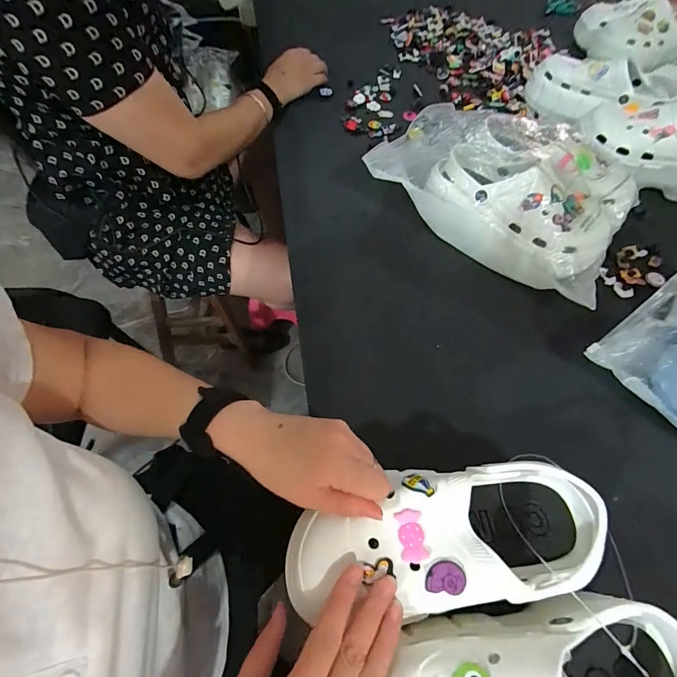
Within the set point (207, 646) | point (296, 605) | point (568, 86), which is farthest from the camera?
point (568, 86)

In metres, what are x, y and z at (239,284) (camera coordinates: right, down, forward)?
(-0.203, -0.111, 0.773)

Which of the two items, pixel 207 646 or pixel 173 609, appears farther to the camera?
pixel 207 646

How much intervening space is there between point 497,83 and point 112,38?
709 mm

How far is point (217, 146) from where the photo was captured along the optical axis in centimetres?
60.4

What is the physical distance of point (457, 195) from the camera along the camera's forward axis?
51.1 cm

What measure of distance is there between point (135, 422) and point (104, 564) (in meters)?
0.15

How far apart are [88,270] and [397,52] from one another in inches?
51.59

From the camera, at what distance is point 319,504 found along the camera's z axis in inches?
11.06

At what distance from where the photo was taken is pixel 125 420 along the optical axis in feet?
1.17

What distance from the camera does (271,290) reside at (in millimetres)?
774

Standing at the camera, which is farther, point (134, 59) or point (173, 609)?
point (134, 59)

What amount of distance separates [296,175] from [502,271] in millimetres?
414

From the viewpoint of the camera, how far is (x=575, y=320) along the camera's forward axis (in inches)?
19.10

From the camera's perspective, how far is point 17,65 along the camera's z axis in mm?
469

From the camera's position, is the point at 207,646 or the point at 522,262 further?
the point at 522,262

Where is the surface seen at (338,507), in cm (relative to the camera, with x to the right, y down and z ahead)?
(0.0, 12.4, 27.6)

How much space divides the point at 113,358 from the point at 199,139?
0.41 m

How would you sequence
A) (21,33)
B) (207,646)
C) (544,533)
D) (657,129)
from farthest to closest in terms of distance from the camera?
1. (657,129)
2. (21,33)
3. (207,646)
4. (544,533)

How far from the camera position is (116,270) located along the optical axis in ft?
2.59

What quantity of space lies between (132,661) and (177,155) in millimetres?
619

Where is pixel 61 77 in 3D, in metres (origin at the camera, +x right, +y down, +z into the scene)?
(-0.346, -0.325, 0.469)

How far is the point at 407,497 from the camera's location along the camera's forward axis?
287mm
